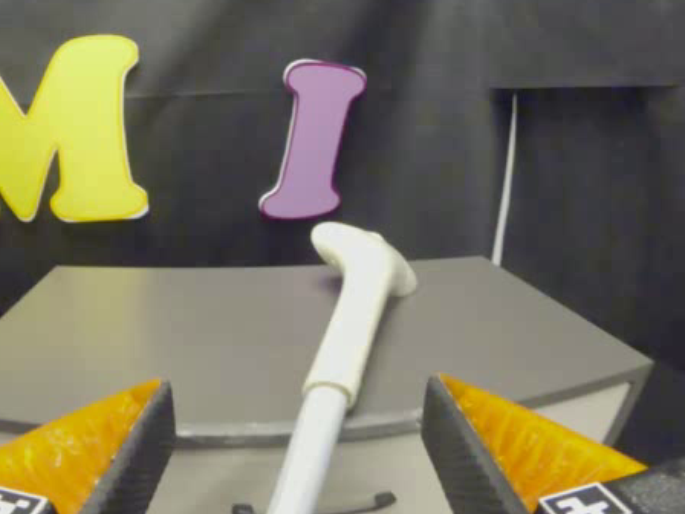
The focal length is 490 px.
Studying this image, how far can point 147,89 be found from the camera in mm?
657

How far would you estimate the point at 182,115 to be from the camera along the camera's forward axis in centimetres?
69.6

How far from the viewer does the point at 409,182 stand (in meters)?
0.84

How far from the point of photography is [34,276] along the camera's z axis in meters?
0.69

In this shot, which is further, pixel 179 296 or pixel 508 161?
pixel 508 161

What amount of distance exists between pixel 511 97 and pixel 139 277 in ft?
2.18

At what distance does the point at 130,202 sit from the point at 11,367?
1.484ft

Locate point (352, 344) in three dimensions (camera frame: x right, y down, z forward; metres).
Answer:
(0.007, 0.062, 0.300)

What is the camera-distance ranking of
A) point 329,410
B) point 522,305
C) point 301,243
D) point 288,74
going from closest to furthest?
point 329,410 → point 522,305 → point 288,74 → point 301,243

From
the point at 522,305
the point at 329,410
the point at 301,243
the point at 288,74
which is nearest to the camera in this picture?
the point at 329,410

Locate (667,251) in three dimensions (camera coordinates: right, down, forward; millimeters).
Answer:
(444, 9, 566)

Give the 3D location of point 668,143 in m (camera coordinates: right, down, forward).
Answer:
(0.436, -0.152, 0.529)

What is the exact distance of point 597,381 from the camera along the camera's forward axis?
322 mm

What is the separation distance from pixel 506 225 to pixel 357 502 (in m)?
0.65

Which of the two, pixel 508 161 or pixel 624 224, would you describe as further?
pixel 508 161

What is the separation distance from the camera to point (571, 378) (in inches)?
12.90

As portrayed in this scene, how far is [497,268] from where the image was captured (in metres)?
0.61

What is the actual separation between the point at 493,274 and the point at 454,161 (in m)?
0.30

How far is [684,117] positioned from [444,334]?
452 millimetres

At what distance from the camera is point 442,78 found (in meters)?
0.77

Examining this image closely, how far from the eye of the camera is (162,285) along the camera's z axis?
506 millimetres

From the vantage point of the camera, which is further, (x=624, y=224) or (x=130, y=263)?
(x=130, y=263)

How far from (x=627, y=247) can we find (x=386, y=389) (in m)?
0.50
